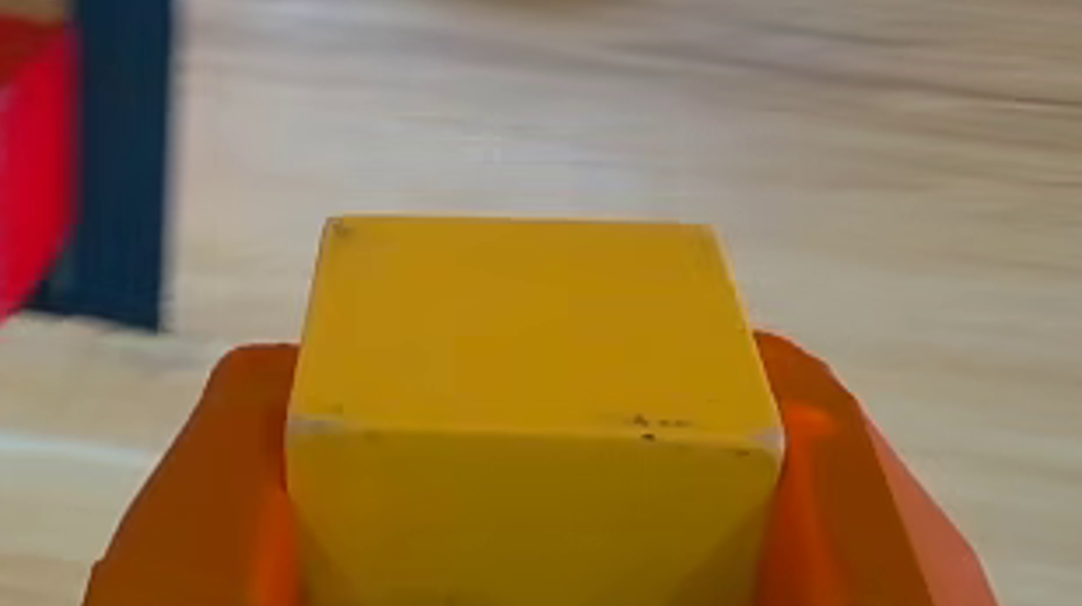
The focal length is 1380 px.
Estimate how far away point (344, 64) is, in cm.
23.7
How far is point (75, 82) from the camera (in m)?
0.240
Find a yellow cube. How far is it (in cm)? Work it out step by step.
Pixel: (537, 429)
Endpoints: (288, 469), (775, 469)
Size in pixels = 775 - 288 = 487 px
True size ≈ 4.1 cm
Distance from the camera = focal length · true size / size in pixels = 1380 · 4.1 / 487 = 11.6 cm
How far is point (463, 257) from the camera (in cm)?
13.6
